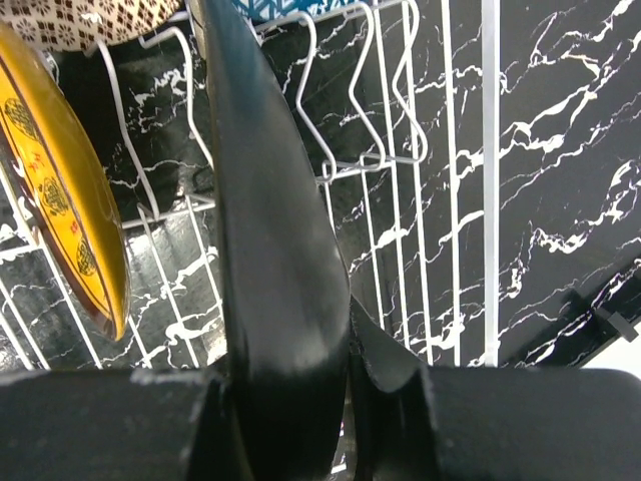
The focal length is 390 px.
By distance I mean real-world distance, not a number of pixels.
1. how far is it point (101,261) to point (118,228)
1.4 cm.
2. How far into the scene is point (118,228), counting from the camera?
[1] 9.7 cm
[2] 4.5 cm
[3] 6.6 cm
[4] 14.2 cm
[4]
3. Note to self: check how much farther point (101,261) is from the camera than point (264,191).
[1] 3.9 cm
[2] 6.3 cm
[2]
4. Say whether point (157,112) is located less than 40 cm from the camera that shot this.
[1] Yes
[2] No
[1]
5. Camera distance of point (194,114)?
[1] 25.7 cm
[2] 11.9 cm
[1]
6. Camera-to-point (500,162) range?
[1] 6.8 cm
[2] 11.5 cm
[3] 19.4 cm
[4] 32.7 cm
[4]
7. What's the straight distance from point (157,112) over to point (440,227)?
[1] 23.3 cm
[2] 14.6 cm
[1]
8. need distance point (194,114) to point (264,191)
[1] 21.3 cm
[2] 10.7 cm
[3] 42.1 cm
[1]
